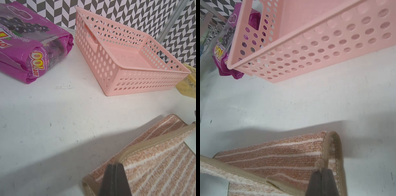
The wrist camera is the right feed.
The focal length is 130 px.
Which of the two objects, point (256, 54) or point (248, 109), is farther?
point (248, 109)

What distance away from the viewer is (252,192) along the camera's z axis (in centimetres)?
19.8

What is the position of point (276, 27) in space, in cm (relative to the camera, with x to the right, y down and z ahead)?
(-4.5, -14.4, 28.9)

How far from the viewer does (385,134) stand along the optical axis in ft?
0.422

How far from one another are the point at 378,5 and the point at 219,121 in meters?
0.372

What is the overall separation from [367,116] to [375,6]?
99 millimetres

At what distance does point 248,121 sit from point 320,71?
0.171 meters

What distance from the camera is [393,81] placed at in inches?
5.34

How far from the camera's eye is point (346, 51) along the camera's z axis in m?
0.158

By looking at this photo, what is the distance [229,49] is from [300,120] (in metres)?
0.243

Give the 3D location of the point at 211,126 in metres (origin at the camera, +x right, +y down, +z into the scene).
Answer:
(-0.223, 0.068, 0.356)

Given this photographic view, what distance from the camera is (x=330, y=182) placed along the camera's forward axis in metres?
0.074

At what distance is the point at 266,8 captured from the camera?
277 millimetres

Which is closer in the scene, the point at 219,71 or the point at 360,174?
the point at 360,174

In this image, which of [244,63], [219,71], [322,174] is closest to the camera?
[322,174]

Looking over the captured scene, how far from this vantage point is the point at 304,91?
0.203 m

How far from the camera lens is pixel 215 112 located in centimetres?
36.5

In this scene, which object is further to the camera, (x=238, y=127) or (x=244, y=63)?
(x=238, y=127)

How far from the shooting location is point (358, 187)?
131mm

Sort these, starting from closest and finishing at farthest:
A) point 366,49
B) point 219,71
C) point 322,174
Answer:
point 322,174
point 366,49
point 219,71

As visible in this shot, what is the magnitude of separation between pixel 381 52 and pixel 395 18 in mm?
43

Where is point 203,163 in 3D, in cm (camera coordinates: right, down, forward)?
(-13.6, 8.8, 19.9)

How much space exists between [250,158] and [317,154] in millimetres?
116
